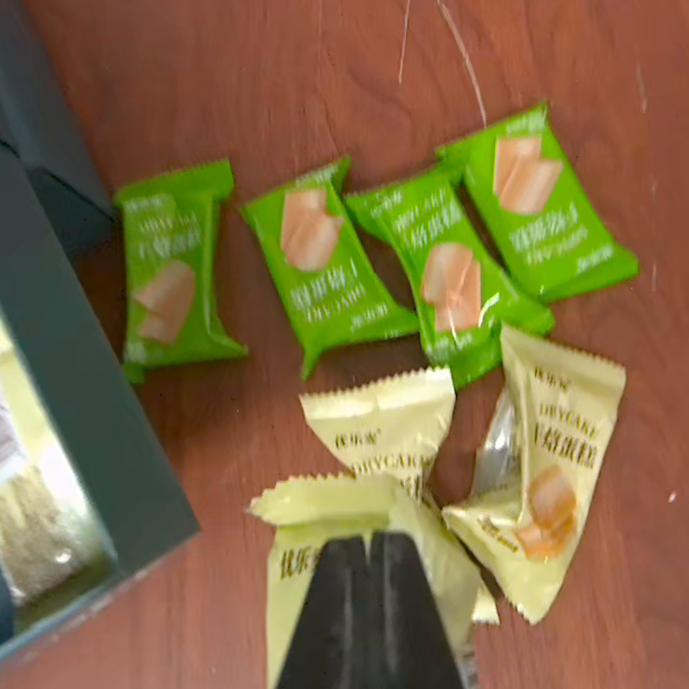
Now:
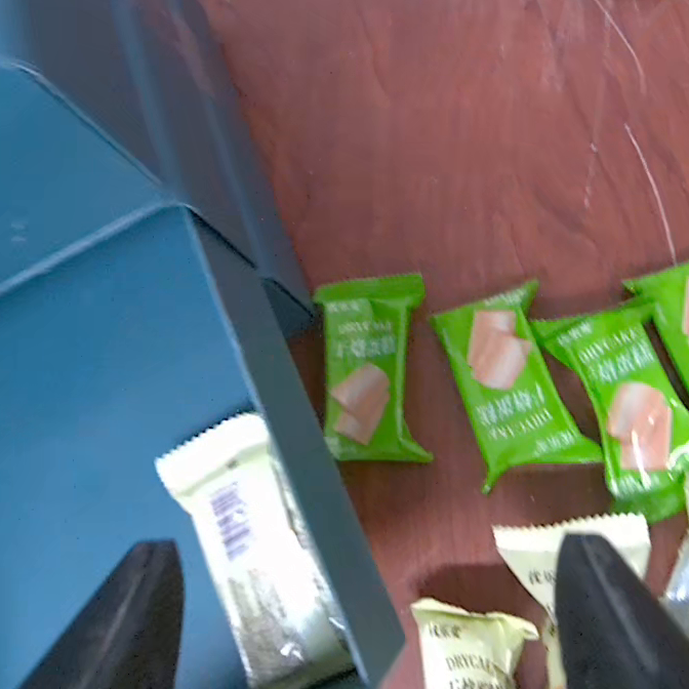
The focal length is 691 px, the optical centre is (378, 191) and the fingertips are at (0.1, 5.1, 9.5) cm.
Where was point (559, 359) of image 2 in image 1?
[371, 232]
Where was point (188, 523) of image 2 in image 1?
out of view
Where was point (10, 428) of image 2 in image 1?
out of view
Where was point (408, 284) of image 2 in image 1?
[214, 173]
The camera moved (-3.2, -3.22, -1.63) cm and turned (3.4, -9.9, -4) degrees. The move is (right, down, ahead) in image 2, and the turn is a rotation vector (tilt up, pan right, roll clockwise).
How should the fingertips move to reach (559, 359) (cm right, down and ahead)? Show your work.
Match in image 1: (371, 232)
Lens distortion: small, but non-square pixels can throw off triangulation
Depth by eye ~ 29.2 cm
Right of the camera ~ 7.7 cm
Down from the camera ~ 6.6 cm
Offset = (right, down, depth) - fingertips = (7.7, 6.6, 29.2) - (0.1, 5.1, 9.5) = (7.6, 1.5, 19.7) cm
Is that point where the fingertips would close? no
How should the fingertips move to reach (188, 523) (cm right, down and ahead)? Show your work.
Match in image 1: out of view, so can't triangulate
Depth by eye ~ 23.7 cm
Right of the camera ~ -6.5 cm
Down from the camera ~ 10.7 cm
Offset = (right, down, depth) - fingertips = (-6.5, 10.7, 23.7) - (0.1, 5.1, 9.5) = (-6.6, 5.6, 14.2) cm
Is that point where the fingertips would close? no
